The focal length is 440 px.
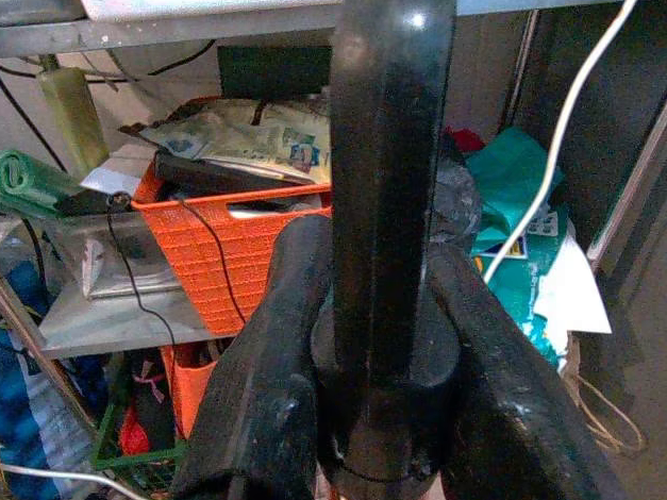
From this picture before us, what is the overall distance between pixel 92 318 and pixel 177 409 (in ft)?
0.63

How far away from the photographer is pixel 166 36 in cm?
34.6

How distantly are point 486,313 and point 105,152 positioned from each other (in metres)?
0.74

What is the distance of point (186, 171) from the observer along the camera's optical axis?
0.47 m

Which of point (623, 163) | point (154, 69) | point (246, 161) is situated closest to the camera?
point (246, 161)

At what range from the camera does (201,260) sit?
46.8 centimetres

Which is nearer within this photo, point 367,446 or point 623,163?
point 367,446

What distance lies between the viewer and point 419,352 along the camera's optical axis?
0.06m

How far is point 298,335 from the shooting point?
0.06 m

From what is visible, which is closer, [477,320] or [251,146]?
[477,320]

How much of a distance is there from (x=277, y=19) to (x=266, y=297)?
33.1cm

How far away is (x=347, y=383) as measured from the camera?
6.1cm

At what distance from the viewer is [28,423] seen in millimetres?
698

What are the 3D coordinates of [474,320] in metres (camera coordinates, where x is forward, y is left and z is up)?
(0.066, -0.021, -0.011)

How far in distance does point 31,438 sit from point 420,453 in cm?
86.2

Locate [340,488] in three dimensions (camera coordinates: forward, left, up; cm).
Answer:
(7.3, -0.1, -4.0)

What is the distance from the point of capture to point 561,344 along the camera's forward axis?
1.746 ft

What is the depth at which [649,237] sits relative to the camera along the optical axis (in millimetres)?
608

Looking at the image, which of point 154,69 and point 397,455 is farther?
point 154,69

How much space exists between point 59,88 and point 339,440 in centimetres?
69.3

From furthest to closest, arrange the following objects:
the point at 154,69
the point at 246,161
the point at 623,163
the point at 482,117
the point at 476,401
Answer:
the point at 482,117
the point at 154,69
the point at 623,163
the point at 246,161
the point at 476,401

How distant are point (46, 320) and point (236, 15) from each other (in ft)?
1.67

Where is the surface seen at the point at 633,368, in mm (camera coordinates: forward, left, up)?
(669, -465, -184)
